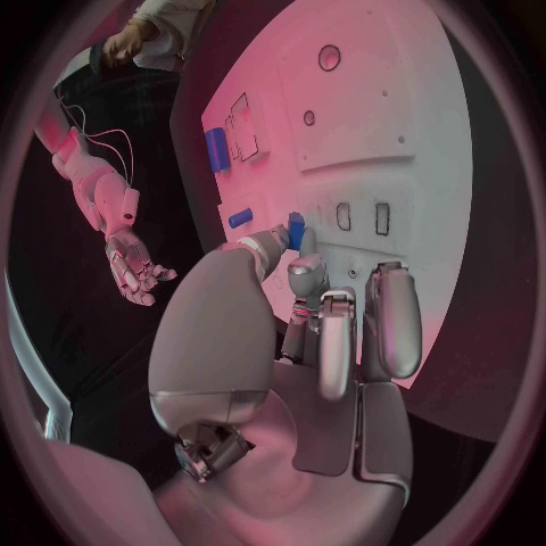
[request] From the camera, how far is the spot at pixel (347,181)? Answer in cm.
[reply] around 12.0 cm
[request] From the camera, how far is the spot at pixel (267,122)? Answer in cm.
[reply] around 15.2 cm
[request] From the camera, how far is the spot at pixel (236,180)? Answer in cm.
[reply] around 23.8 cm
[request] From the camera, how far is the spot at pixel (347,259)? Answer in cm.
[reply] around 15.6 cm
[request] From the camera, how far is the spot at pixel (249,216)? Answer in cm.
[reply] around 22.1 cm
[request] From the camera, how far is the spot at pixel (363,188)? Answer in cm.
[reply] around 11.0 cm
